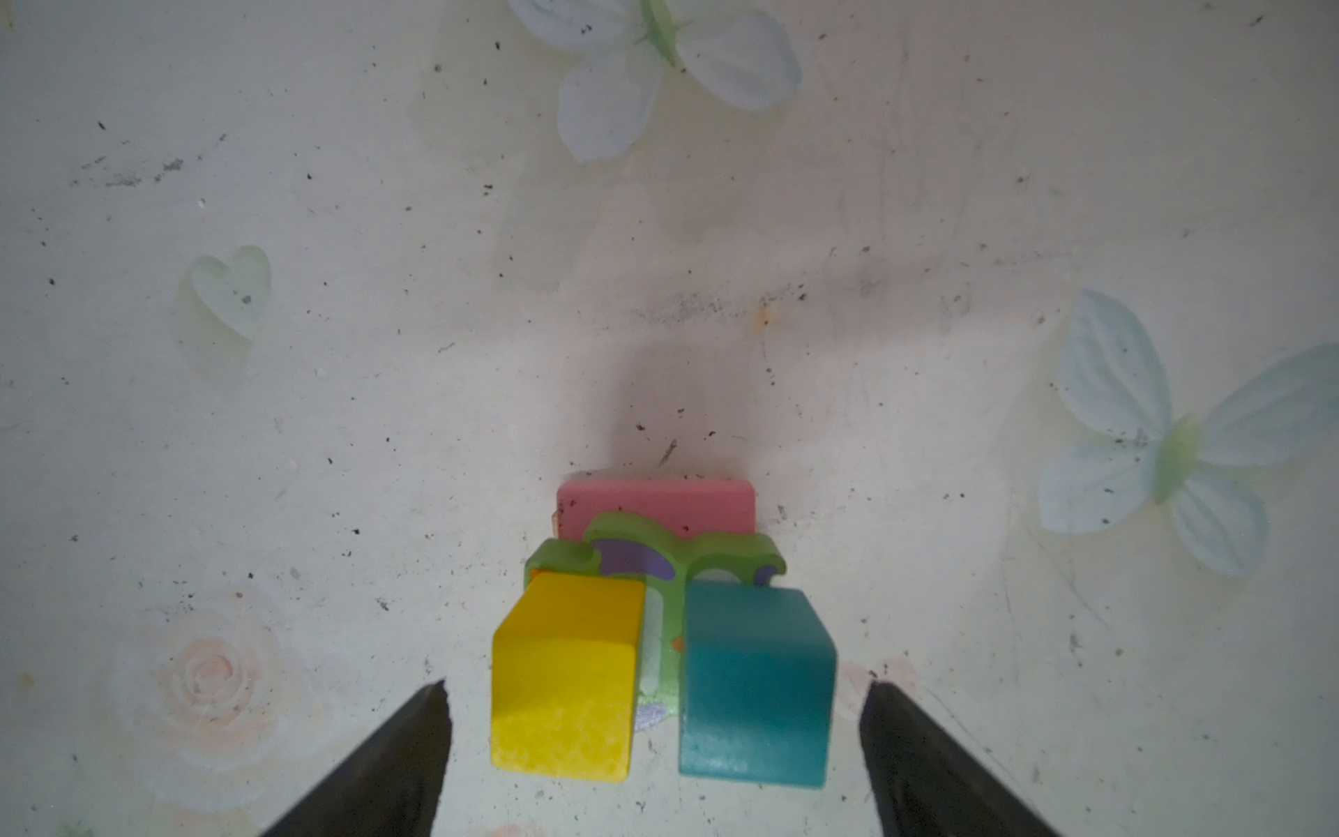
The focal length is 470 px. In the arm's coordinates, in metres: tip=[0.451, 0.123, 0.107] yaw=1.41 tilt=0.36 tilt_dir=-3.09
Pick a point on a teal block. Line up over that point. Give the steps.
Teal block: at (757, 689)
Going straight down, the gripper lands at: (661, 629)
Error right in the image ≈ 0.022 m
Error up in the image ≈ 0.004 m
Image right, in the arm's axes = (cos(yaw), sin(yaw)) = (cos(1.41), sin(1.41)) = (0.160, 0.987)
Image up, in the arm's axes = (-sin(yaw), cos(yaw)) = (-0.987, 0.160)
Move = error right * image right + error up * image up = 0.022 * (0.160, 0.987) + 0.004 * (-0.987, 0.160) = (0.000, 0.022) m
Goal = tip + move = (0.451, 0.123) + (0.000, 0.022) = (0.451, 0.145) m
Distance to move = sqrt(0.000^2 + 0.022^2) = 0.022 m
Lined up to begin with (within 0.02 m)? 0.022 >= 0.02, so no
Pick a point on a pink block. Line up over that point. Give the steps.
Pink block: at (656, 504)
Going straight down, the gripper lands at: (661, 629)
Error right in the image ≈ -0.002 m
Error up in the image ≈ 0.027 m
Image right, in the arm's axes = (cos(yaw), sin(yaw)) = (cos(1.41), sin(1.41)) = (0.160, 0.987)
Image up, in the arm's axes = (-sin(yaw), cos(yaw)) = (-0.987, 0.160)
Move = error right * image right + error up * image up = -0.002 * (0.160, 0.987) + 0.027 * (-0.987, 0.160) = (-0.027, 0.002) m
Goal = tip + move = (0.451, 0.123) + (-0.027, 0.002) = (0.424, 0.125) m
Distance to move = sqrt((-0.027)^2 + 0.002^2) = 0.027 m
Lined up to begin with (within 0.02 m)? 0.027 >= 0.02, so no
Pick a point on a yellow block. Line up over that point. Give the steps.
Yellow block: at (565, 689)
Going straight down, the gripper lands at: (661, 629)
Error right in the image ≈ -0.018 m
Error up in the image ≈ 0.002 m
Image right, in the arm's axes = (cos(yaw), sin(yaw)) = (cos(1.41), sin(1.41)) = (0.160, 0.987)
Image up, in the arm's axes = (-sin(yaw), cos(yaw)) = (-0.987, 0.160)
Move = error right * image right + error up * image up = -0.018 * (0.160, 0.987) + 0.002 * (-0.987, 0.160) = (-0.005, -0.017) m
Goal = tip + move = (0.451, 0.123) + (-0.005, -0.017) = (0.446, 0.106) m
Distance to move = sqrt((-0.005)^2 + (-0.017)^2) = 0.018 m
Lined up to begin with (within 0.02 m)? 0.018 < 0.02, so yes
